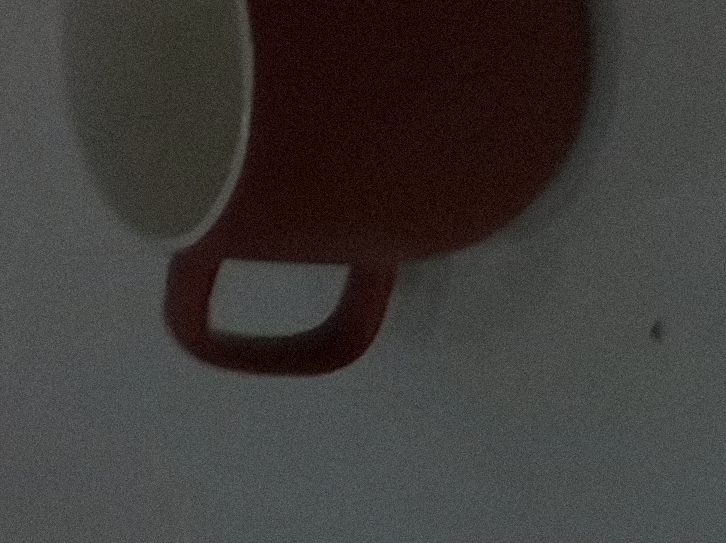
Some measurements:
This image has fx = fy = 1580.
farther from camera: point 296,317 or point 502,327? point 296,317
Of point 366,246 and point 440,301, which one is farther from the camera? point 440,301
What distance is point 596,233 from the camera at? approximately 35.1cm
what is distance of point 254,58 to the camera approximately 29.1cm
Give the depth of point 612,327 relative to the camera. approximately 35.0cm
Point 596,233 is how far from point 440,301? approximately 6.0cm
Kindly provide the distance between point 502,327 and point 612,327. approximately 3.7cm
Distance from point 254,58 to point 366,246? approximately 5.9cm
